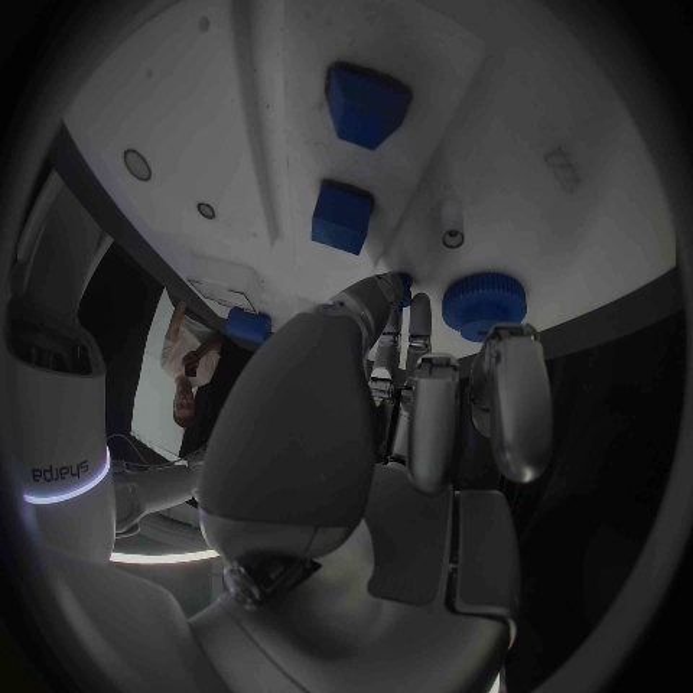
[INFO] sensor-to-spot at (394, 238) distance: 9.6 cm
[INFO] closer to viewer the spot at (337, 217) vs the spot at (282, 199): the spot at (337, 217)
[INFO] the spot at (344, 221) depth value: 6.5 cm
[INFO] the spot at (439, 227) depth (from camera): 8.0 cm
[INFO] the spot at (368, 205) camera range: 6.9 cm
